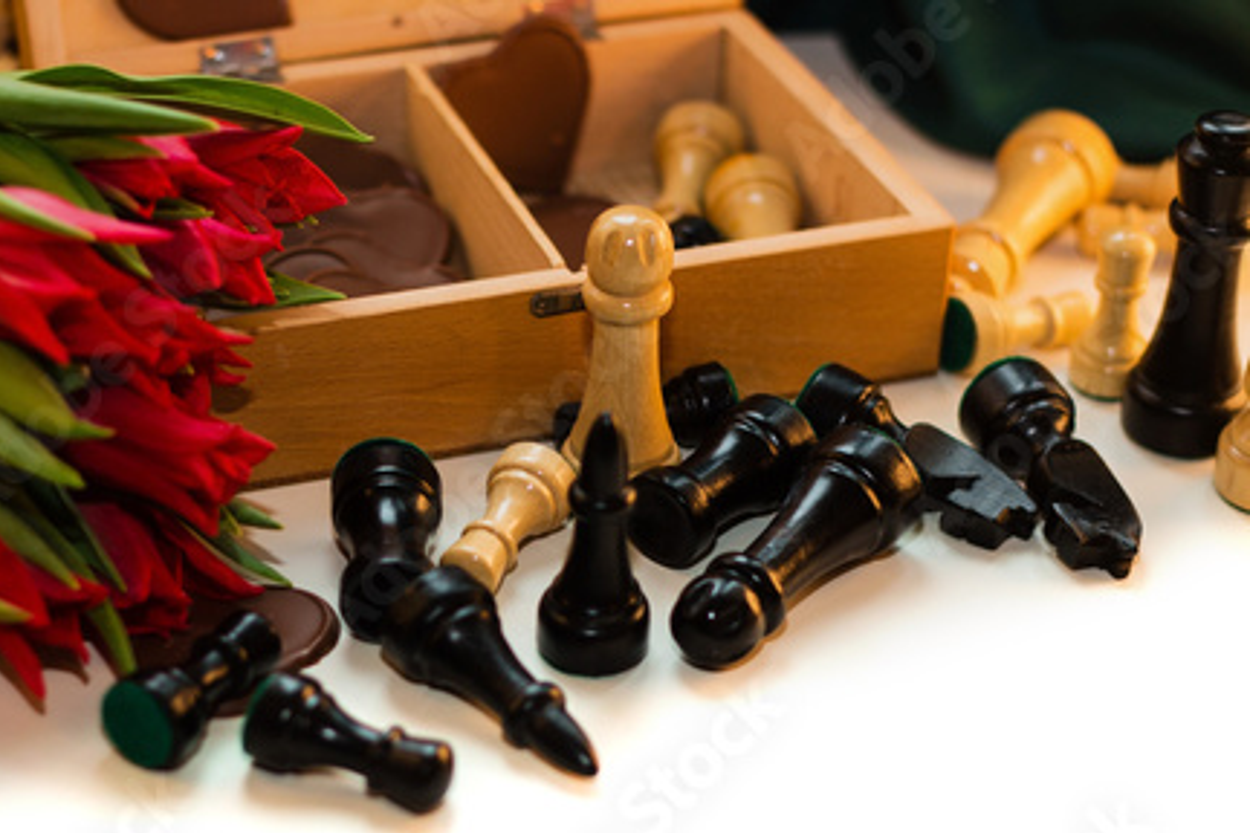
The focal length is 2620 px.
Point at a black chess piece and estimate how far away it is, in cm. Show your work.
Position in the image: (597, 571)
Opposite edges: (588, 675), (609, 415)
Size in pixels = sqrt((609 - 588)**2 + (675 - 415)**2) = 261 px
True size ~ 5.4 cm
Depth = focal length * true size / size in pixels = 2620 * 5.4 / 261 = 54.2 cm
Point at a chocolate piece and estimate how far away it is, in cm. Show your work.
Position in the image: (276, 608)
Opposite edges: (137, 652), (339, 620)
Size in pixels = sqrt((339 - 137)**2 + (652 - 620)**2) = 205 px
True size ~ 4.4 cm
Depth = focal length * true size / size in pixels = 2620 * 4.4 / 205 = 56.2 cm
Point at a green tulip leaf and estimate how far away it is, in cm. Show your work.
Position in the image: (203, 96)
Opposite edges: (21, 73), (368, 137)
Size in pixels = sqrt((368 - 21)**2 + (137 - 73)**2) = 353 px
True size ~ 7.6 cm
Depth = focal length * true size / size in pixels = 2620 * 7.6 / 353 = 56.4 cm
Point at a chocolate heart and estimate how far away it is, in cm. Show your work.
Position in the image: (525, 102)
Opposite edges: (525, 192), (528, 18)
Size in pixels = sqrt((528 - 525)**2 + (192 - 18)**2) = 174 px
True size ~ 4.7 cm
Depth = focal length * true size / size in pixels = 2620 * 4.7 / 174 = 70.8 cm
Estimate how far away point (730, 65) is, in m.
0.749
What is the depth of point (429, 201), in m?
0.685
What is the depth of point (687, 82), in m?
0.756
